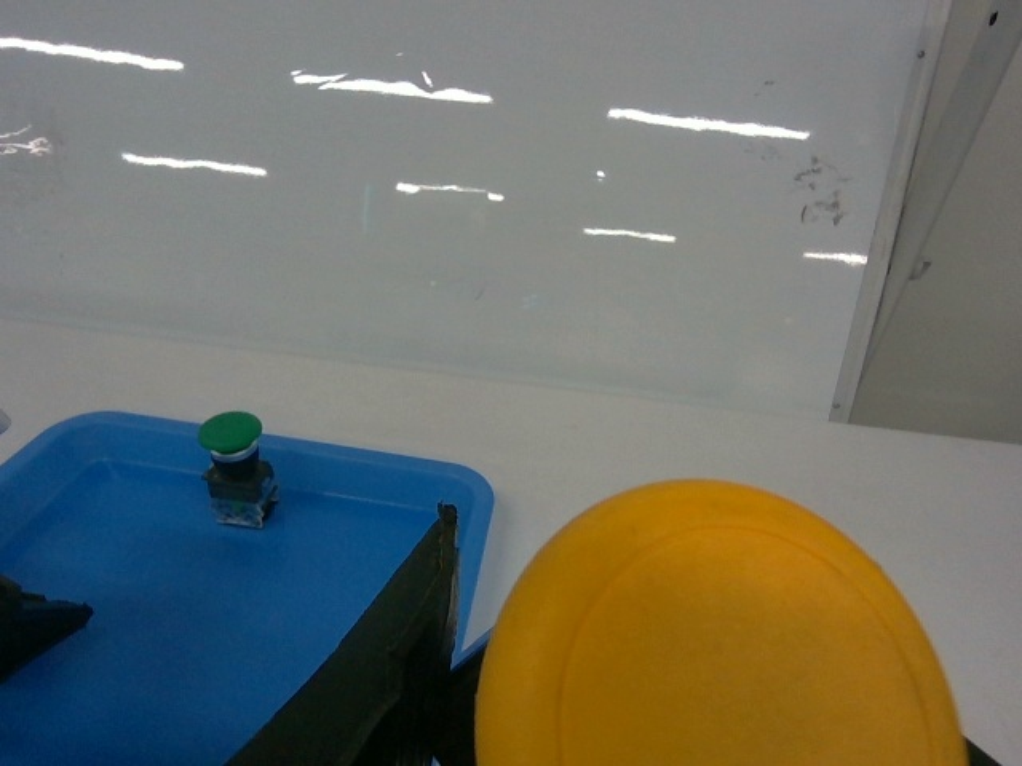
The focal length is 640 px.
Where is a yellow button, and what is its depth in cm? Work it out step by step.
Position in the image: (700, 623)
Edge pixels: (497, 623), (917, 623)
Apparent size = 917 − 497 = 420 px
Physical size ≈ 4.4 cm
Distance from the camera = focal length × physical size / apparent size = 640 × 4.4 / 420 = 6.7 cm
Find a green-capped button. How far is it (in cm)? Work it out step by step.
Position in the image: (229, 431)
Edge pixels: (198, 433), (261, 433)
Apparent size = 261 − 198 = 63 px
Physical size ≈ 3.8 cm
Distance from the camera = focal length × physical size / apparent size = 640 × 3.8 / 63 = 38.6 cm
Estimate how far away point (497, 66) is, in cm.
56.7
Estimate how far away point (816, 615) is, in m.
0.065
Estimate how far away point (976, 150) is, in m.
0.544
